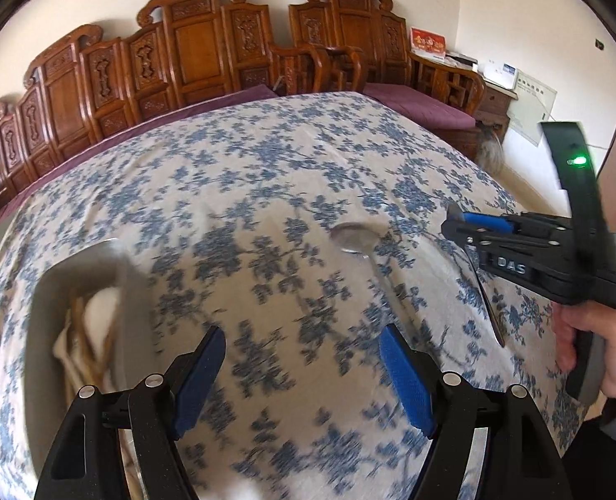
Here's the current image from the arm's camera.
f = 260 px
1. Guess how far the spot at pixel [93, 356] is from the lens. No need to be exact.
Roughly 0.14 m.
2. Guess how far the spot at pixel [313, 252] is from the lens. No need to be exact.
Roughly 0.23 m.
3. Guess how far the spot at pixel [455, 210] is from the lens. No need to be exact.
Roughly 0.22 m.
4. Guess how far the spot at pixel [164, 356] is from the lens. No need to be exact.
Roughly 0.16 m.
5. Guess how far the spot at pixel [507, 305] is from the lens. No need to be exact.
Roughly 0.19 m.
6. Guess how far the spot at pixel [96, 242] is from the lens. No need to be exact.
Roughly 0.24 m.
